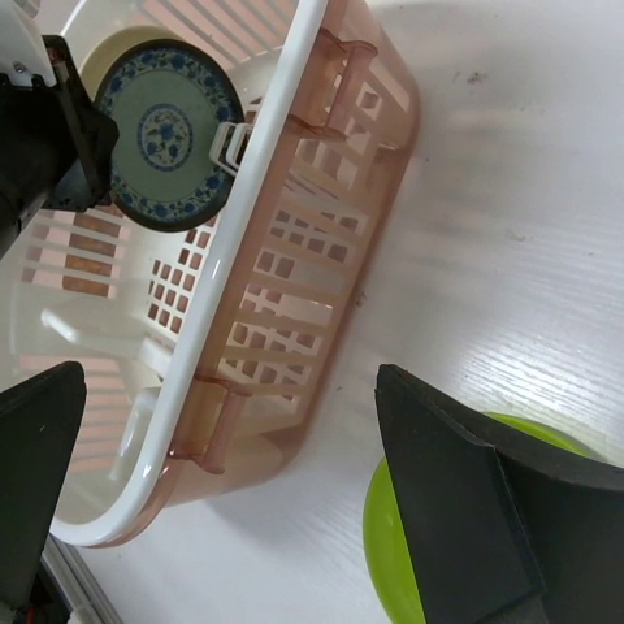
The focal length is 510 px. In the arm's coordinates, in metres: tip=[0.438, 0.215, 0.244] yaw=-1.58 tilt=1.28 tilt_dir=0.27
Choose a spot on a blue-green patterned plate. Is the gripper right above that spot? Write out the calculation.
Blue-green patterned plate: pixel (168, 96)
Spot straight below the gripper: (489, 422)
Gap right in the image: about -0.132 m
Gap up in the image: about 0.214 m
Image right, in the arm's axes = (cos(yaw), sin(yaw)) = (cos(-1.58), sin(-1.58)) = (-0.009, -1.000)
Image up, in the arm's axes = (-sin(yaw), cos(yaw)) = (1.000, -0.009)
Move = gap right * image right + gap up * image up = -0.132 * (-0.009, -1.000) + 0.214 * (1.000, -0.009) = (0.215, 0.130) m
Target = tip + move = (0.438, 0.215) + (0.215, 0.130) = (0.653, 0.345) m
Length of the move = sqrt(0.215^2 + 0.130^2) = 0.251 m
Lined up (within 0.02 m)? 0.251 >= 0.02, so no
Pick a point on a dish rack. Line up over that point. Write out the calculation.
Dish rack: pixel (203, 332)
Spot straight below the gripper: (489, 422)
Gap right in the image: about -0.076 m
Gap up in the image: about 0.037 m
Image right, in the arm's axes = (cos(yaw), sin(yaw)) = (cos(-1.58), sin(-1.58)) = (-0.009, -1.000)
Image up, in the arm's axes = (-sin(yaw), cos(yaw)) = (1.000, -0.009)
Move = gap right * image right + gap up * image up = -0.076 * (-0.009, -1.000) + 0.037 * (1.000, -0.009) = (0.038, 0.076) m
Target = tip + move = (0.438, 0.215) + (0.038, 0.076) = (0.476, 0.291) m
Length of the move = sqrt(0.038^2 + 0.076^2) = 0.085 m
Already lined up (within 0.02 m)? 0.085 >= 0.02, so no
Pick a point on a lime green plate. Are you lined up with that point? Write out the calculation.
Lime green plate: pixel (385, 545)
Spot straight below the gripper: (489, 422)
Gap right in the image: about -0.069 m
Gap up in the image: about -0.073 m
Image right, in the arm's axes = (cos(yaw), sin(yaw)) = (cos(-1.58), sin(-1.58)) = (-0.009, -1.000)
Image up, in the arm's axes = (-sin(yaw), cos(yaw)) = (1.000, -0.009)
Move = gap right * image right + gap up * image up = -0.069 * (-0.009, -1.000) + (-0.073) * (1.000, -0.009) = (-0.072, 0.070) m
Target = tip + move = (0.438, 0.215) + (-0.072, 0.070) = (0.366, 0.285) m
Length of the move = sqrt((-0.072)^2 + 0.070^2) = 0.100 m
Lined up (within 0.02 m)? 0.100 >= 0.02, so no
